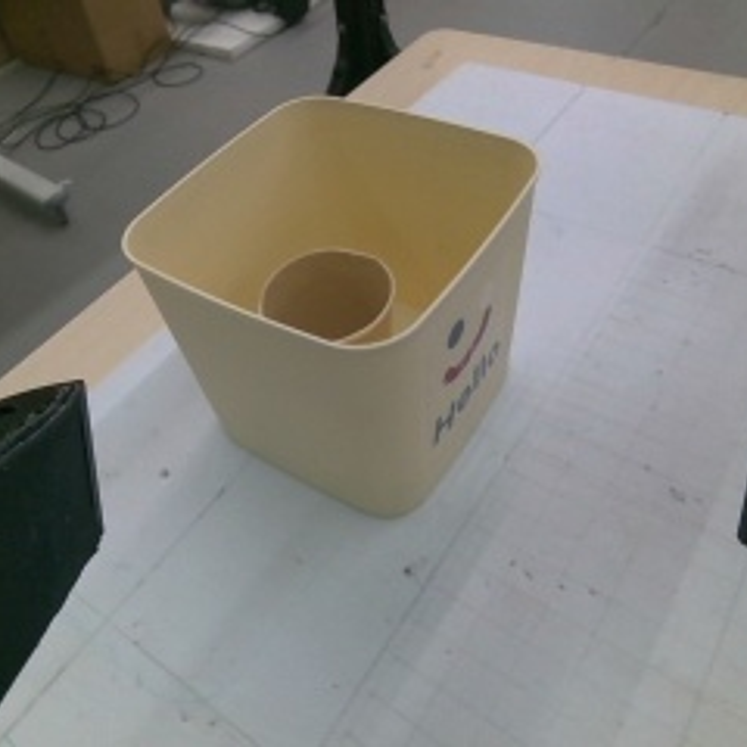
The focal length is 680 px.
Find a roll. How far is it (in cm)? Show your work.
Position in the image: (328, 294)
Edge pixels: (273, 278), (391, 307)
Span in the image = √((391 - 273)² + (307 - 278)²) = 122 px
Real span ≈ 6.8 cm
Distance from the camera = focal length × real span / span in the image = 680 × 6.8 / 122 = 37.9 cm
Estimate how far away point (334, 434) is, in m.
0.311
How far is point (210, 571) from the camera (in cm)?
35.4
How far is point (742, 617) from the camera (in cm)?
31.0
